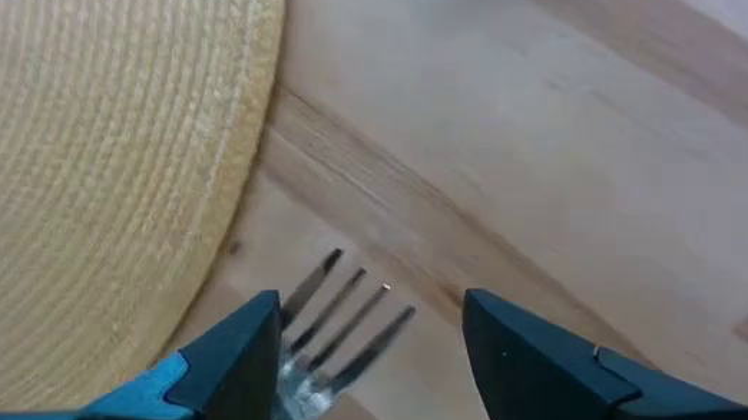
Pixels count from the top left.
- How far forward of the tool tip is the silver fork located at (297, 400), along the tool axis? A rough figure will do. Reply in plain English.
- Measured along the approach axis, the fingertips are short of the silver fork located at (297, 400) by 1 cm.
- how about the silver fork located at (297, 400), up or down from the tool axis in the gripper cam? Reply in plain English.
- Going by the hand-eye camera, the hand must shift toward the silver fork located at (297, 400) down.
- How far do I need to slide sideways to line up with the silver fork located at (297, 400)? A rough figure will do. Reply in plain English.
- The TCP must translate sideways to align with the silver fork located at (297, 400), by 2 cm left.
